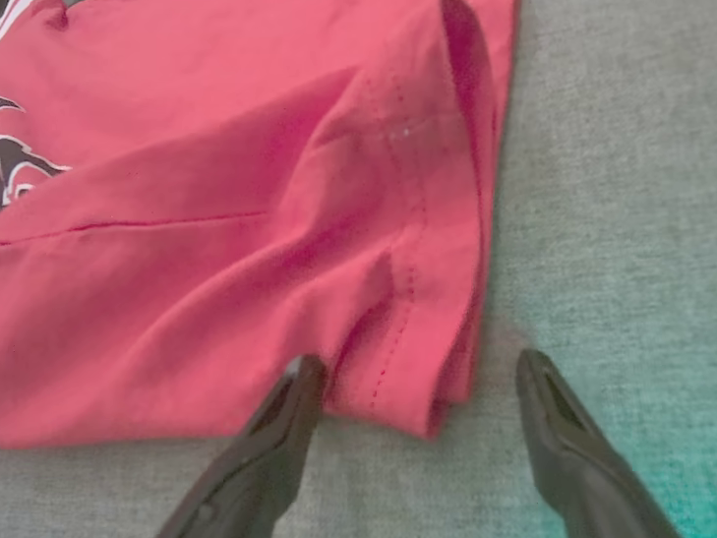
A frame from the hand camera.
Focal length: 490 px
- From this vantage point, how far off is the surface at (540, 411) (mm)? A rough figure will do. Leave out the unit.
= 80
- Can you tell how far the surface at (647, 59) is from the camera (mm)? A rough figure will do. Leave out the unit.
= 114
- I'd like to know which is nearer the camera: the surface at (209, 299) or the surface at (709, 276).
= surface at (709, 276)
